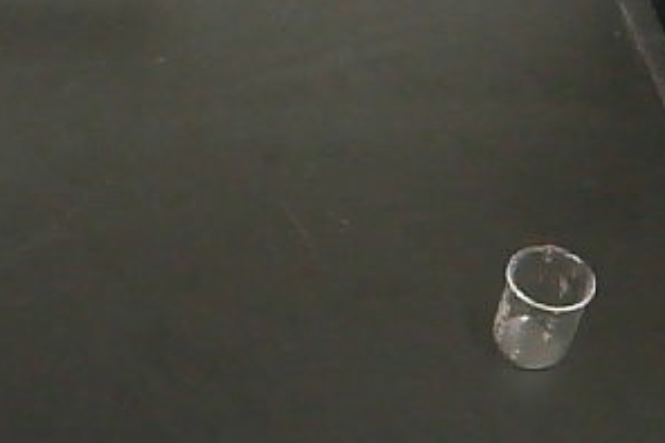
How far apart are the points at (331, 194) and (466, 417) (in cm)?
19.4
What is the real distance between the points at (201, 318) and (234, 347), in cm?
2.9
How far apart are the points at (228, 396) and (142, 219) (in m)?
0.156
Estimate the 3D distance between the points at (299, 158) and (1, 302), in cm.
23.1
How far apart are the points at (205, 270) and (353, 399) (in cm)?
13.3
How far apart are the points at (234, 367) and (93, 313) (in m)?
0.094
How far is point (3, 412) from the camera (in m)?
0.624
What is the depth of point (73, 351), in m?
0.652
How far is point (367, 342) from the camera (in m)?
0.657
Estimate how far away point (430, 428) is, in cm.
61.9
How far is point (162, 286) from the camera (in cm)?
68.9
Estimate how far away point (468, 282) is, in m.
0.684
